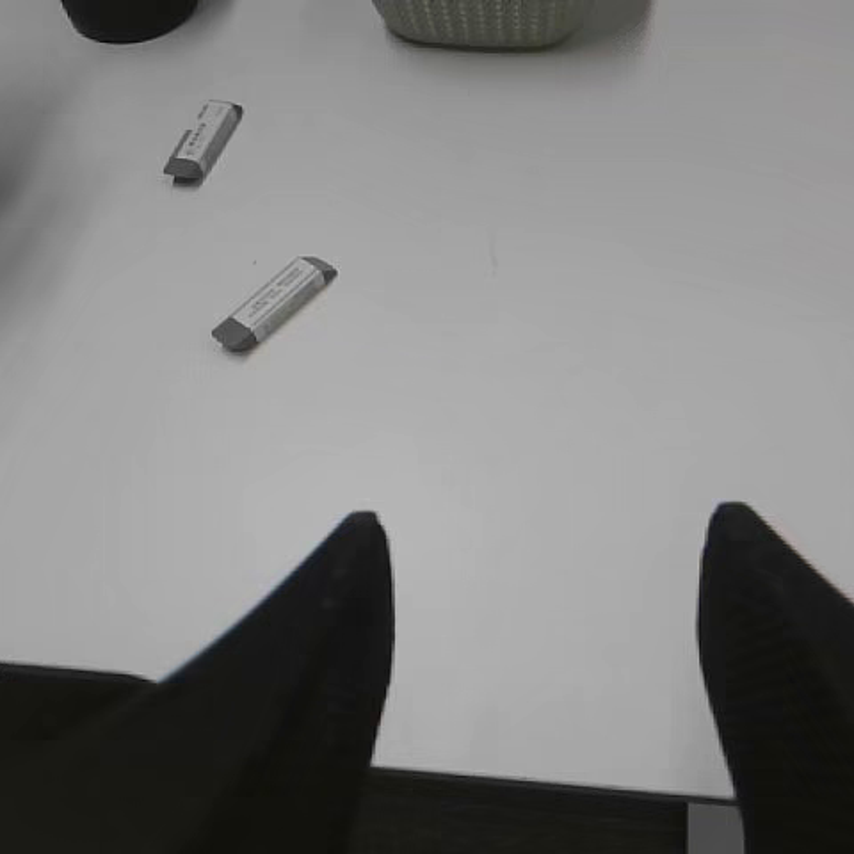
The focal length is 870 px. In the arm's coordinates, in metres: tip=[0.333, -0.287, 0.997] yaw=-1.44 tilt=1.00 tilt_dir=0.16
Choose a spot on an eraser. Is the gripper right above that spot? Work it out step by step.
Eraser: at (201, 146)
Spot straight below the gripper: (572, 815)
Gap right in the picture ≈ -0.183 m
Gap up in the picture ≈ 0.316 m
Picture right, in the arm's axes = (cos(yaw), sin(yaw)) = (cos(-1.44), sin(-1.44)) = (0.130, -0.991)
Picture up, in the arm's axes = (-sin(yaw), cos(yaw)) = (0.991, 0.130)
Move = gap right * picture right + gap up * picture up = -0.183 * (0.130, -0.991) + 0.316 * (0.991, 0.130) = (0.289, 0.222) m
New position = tip + move = (0.333, -0.287) + (0.289, 0.222) = (0.622, -0.065) m
Distance to move = sqrt(0.289^2 + 0.222^2) = 0.364 m
Lined up (within 0.02 m)? 0.364 >= 0.02, so no
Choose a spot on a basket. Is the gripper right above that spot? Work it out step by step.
Basket: at (509, 25)
Spot straight below the gripper: (572, 815)
Gap right in the picture ≈ -0.023 m
Gap up in the picture ≈ 0.397 m
Picture right, in the arm's axes = (cos(yaw), sin(yaw)) = (cos(-1.44), sin(-1.44)) = (0.130, -0.991)
Picture up, in the arm's axes = (-sin(yaw), cos(yaw)) = (0.991, 0.130)
Move = gap right * picture right + gap up * picture up = -0.023 * (0.130, -0.991) + 0.397 * (0.991, 0.130) = (0.390, 0.074) m
New position = tip + move = (0.333, -0.287) + (0.390, 0.074) = (0.723, -0.213) m
Distance to move = sqrt(0.390^2 + 0.074^2) = 0.397 m
Lined up (within 0.02 m)? 0.397 >= 0.02, so no
